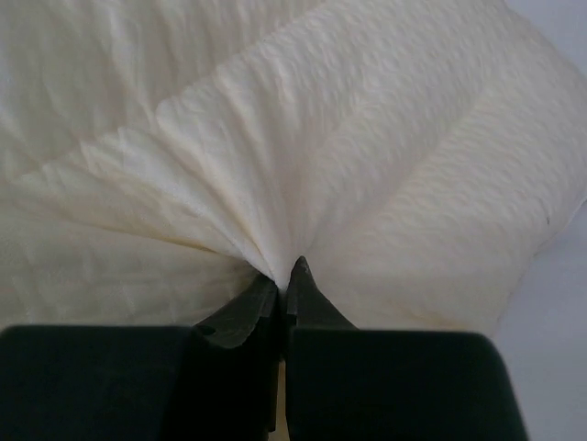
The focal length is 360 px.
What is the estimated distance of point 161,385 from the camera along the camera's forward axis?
0.031 metres

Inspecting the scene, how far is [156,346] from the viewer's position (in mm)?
33

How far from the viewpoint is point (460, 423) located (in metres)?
0.029

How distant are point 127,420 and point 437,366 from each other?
26mm

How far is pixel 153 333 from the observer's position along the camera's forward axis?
0.112 ft

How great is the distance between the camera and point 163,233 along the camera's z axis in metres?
0.171

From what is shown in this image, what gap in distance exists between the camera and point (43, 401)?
30 millimetres

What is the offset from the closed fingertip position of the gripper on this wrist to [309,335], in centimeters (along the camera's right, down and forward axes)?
(0.7, -0.8, -11.5)

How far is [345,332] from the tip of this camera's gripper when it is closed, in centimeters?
11.6

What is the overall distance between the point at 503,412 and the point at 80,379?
0.036 m

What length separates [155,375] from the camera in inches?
1.22

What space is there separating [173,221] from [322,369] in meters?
0.154

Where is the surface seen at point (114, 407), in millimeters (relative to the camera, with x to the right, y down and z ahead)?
(-15, 16, 29)

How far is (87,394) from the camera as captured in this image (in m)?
0.030

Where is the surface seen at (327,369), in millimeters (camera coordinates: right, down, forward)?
(2, 13, 31)

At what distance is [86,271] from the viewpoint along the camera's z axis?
0.157m

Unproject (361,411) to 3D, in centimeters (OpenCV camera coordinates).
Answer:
(0.5, 1.6, 2.9)
